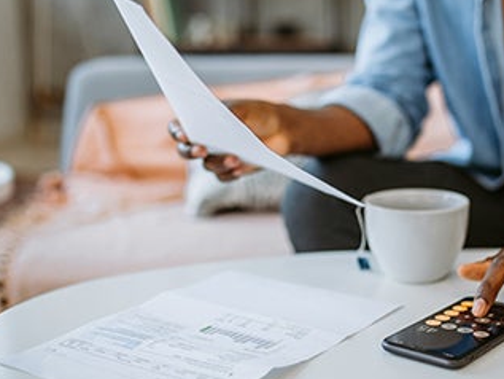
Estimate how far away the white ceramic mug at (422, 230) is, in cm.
81.6
